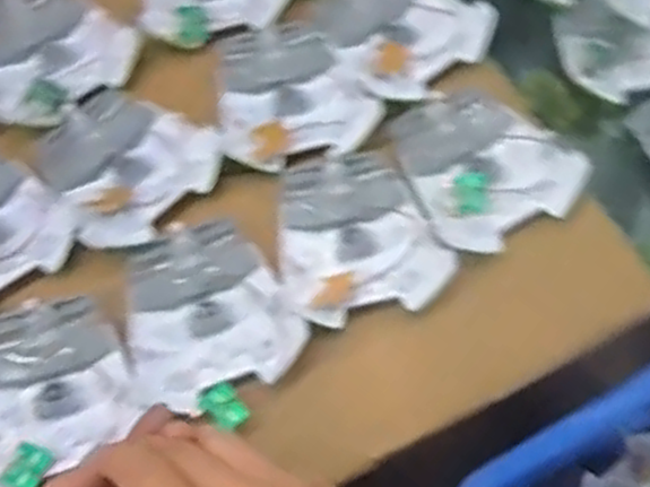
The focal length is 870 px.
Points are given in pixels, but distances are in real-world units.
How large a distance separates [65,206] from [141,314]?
0.284 feet

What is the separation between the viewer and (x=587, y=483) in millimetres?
663

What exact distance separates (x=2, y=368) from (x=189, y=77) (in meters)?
0.220

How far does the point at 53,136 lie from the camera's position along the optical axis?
0.568 meters

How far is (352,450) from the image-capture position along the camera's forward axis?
0.488 m

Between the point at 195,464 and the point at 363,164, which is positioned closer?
the point at 195,464

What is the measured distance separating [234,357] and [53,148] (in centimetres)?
18.6

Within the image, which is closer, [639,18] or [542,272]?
[542,272]

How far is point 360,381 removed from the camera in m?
0.506

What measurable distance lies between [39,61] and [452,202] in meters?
0.296

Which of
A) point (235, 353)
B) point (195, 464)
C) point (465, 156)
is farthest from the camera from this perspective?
point (465, 156)

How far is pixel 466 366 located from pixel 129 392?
0.192m

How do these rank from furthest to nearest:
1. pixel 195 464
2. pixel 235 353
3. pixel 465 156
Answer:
pixel 465 156
pixel 235 353
pixel 195 464

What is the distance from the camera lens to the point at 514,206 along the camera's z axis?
53.2 cm

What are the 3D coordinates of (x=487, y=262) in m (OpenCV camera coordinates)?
(0.100, 0.012, 0.528)

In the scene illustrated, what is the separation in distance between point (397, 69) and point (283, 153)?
100 millimetres

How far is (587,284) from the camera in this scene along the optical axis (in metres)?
0.512

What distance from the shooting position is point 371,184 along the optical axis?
1.786ft

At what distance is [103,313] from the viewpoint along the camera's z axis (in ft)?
1.698

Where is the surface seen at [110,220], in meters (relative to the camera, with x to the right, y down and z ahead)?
(-0.130, -0.014, 0.535)

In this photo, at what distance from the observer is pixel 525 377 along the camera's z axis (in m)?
0.502

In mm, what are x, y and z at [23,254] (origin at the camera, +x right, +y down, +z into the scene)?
(-180, 7, 528)

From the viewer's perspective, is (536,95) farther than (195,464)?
Yes
